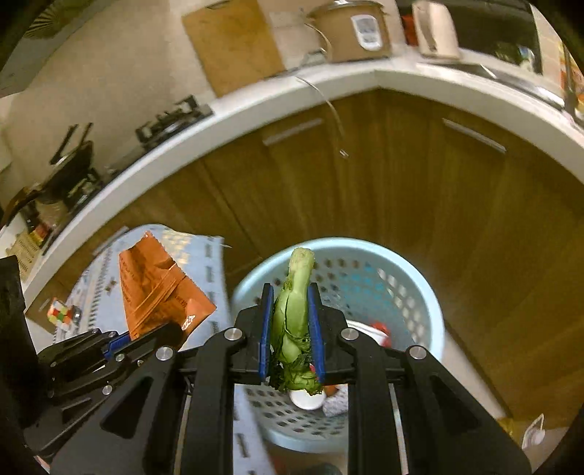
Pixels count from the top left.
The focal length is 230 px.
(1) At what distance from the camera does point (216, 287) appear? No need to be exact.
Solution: Roughly 24 cm from the viewpoint.
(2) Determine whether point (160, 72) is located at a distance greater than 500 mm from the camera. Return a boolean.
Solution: true
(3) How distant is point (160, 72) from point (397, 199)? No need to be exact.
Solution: 103 cm or so.
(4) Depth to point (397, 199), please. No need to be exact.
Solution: Roughly 65 cm from the viewpoint.
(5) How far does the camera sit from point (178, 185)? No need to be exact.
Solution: That's 42 cm.
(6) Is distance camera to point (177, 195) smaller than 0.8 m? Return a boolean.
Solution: true
